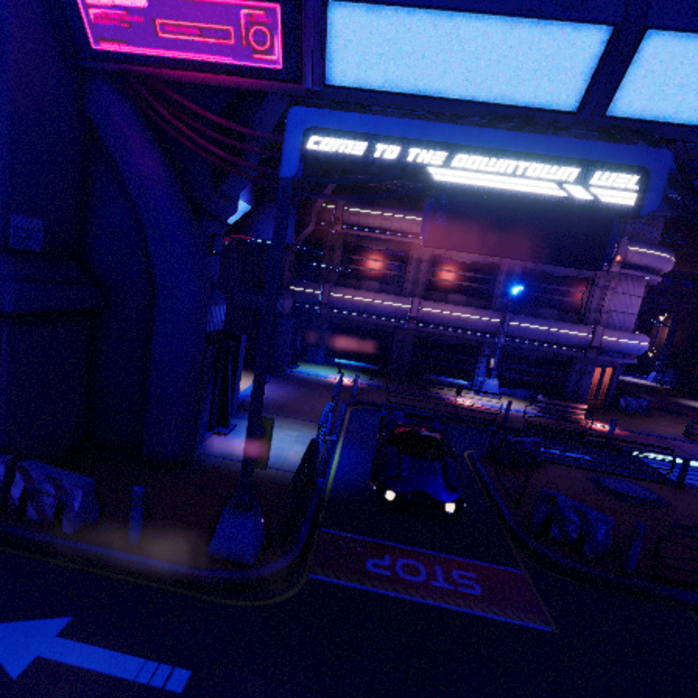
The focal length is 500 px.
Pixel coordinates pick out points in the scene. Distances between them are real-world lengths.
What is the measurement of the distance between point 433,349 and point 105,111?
22.6 m

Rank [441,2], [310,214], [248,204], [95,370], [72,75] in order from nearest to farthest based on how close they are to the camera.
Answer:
[441,2] → [72,75] → [95,370] → [248,204] → [310,214]

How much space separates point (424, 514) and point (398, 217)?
19.7 m

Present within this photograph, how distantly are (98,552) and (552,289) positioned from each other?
27.4 metres

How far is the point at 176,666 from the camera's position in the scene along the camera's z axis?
5884 millimetres

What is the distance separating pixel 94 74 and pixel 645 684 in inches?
584

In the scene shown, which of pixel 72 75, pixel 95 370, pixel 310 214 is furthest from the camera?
pixel 310 214

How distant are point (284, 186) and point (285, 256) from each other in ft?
60.1

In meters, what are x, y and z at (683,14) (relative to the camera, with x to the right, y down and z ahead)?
(4.96, -4.97, 8.46)

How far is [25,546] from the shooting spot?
763 cm

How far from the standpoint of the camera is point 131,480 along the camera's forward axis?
10305 millimetres

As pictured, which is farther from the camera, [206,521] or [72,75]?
[72,75]

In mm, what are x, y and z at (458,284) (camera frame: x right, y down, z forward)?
(6113, -3546, 29665)

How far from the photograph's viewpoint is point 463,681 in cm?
670

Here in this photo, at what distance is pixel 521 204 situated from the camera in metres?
7.51

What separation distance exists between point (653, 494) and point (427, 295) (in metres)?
16.4

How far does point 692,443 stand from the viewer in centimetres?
2538

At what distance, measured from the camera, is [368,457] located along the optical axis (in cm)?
1532

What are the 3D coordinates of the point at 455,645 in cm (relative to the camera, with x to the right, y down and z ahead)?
(159, 453, 741)

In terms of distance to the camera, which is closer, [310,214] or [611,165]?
[611,165]

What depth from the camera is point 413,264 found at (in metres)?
29.2

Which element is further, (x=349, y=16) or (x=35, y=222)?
(x=35, y=222)

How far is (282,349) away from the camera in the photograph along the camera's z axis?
83.1ft
